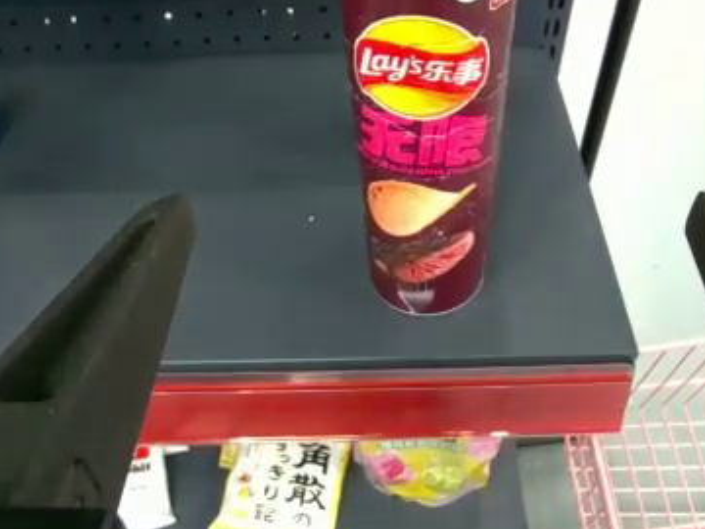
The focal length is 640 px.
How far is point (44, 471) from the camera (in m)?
0.07
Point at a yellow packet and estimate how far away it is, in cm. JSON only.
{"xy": [286, 475], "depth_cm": 69.9}
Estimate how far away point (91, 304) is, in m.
0.10
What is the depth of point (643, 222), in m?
1.66
